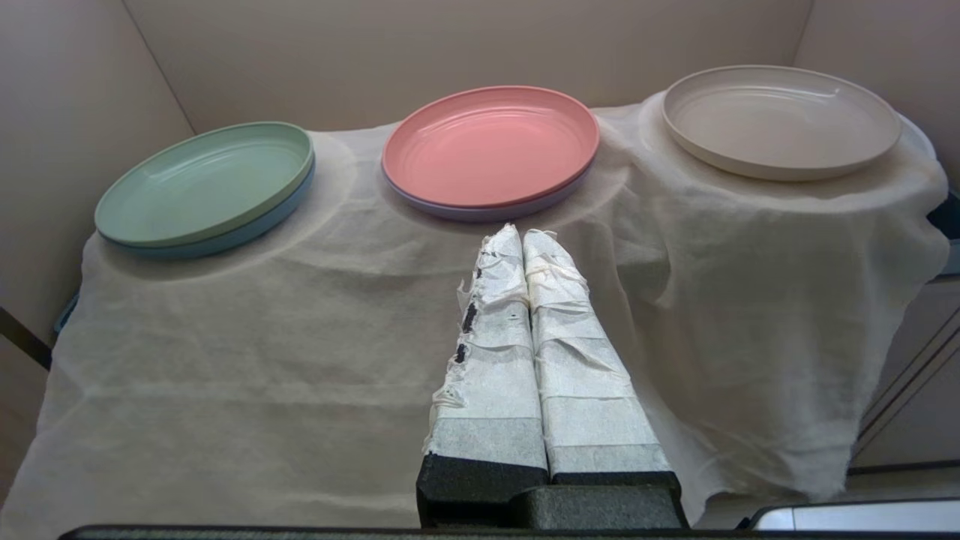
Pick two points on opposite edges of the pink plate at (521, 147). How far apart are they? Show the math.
Real size ~ 19.6 cm
Opposite edges: (385, 147), (596, 147)
Apparent size = 596 - 385 = 211 px
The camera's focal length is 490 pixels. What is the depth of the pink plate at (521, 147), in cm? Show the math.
Depth = focal length * real size / apparent size = 490 * 19.6 / 211 = 45.5 cm
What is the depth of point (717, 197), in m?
0.391
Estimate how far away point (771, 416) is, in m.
0.441
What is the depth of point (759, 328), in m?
0.405
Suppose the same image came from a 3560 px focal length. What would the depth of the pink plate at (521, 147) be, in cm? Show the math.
Depth = focal length * real size / apparent size = 3560 * 19.6 / 211 = 330.7 cm
